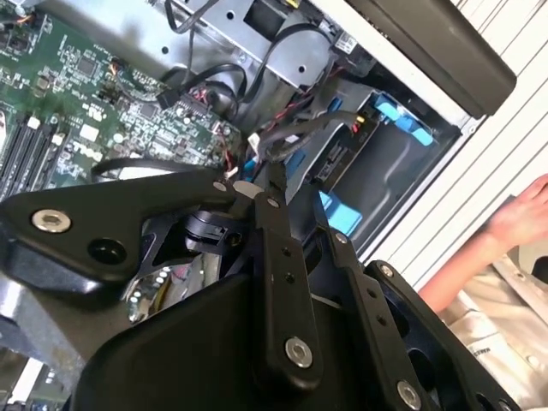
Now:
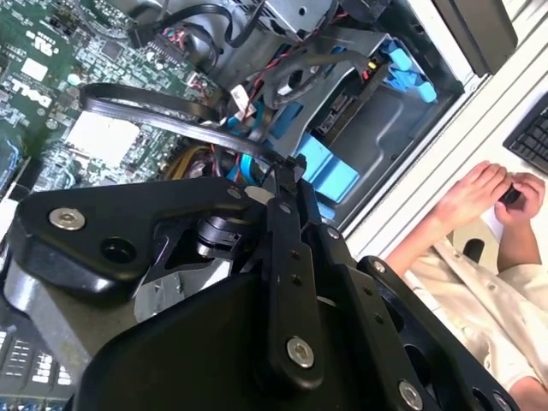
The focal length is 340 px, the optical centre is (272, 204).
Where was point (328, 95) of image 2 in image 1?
[324, 146]
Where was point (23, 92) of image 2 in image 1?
[81, 151]
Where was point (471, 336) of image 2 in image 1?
[537, 367]
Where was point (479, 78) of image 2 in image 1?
[477, 120]
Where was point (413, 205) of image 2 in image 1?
[454, 227]
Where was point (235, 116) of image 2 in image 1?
[253, 160]
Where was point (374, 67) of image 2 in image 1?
[363, 120]
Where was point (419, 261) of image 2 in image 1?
[476, 281]
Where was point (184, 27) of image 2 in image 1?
[206, 86]
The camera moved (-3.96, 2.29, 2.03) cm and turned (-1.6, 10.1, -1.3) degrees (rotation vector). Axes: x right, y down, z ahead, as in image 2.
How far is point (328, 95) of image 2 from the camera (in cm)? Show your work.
Same point in image 1: (324, 146)
Lens distortion: small
With the camera's turn undone = (324, 146) rotated by (1.6, -10.1, 1.3) degrees = (265, 137)
Disparity in x = 265 - 328 = -63 px
Pixels from centre = 265 - 272 = -7 px
Depth = (focal length × move right - pixels from centre × move ahead) / disparity = (340 × (-3.96) - (-7) × 2.03) / (-63) = (-1346.4 - (-14.21)) / (-63) = -1332.19 / (-63) = 21.1 cm
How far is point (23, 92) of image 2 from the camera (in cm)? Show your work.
Same point in image 1: (81, 151)
Lens distortion: small
With the camera's turn undone = (81, 151) rotated by (1.6, -10.1, 1.3) degrees = (-7, 128)
Disparity in y = 128 - 92 = 36 px
Pixels from centre = 128 - 204 = -76 px
Depth = (focal length × move down - pixels from centre × move ahead) / disparity = (340 × 2.29 - (-76) × 2.03) / 36 = (778.6 - (-154.28)) / 36 = 932.88 / 36 = 25.9 cm
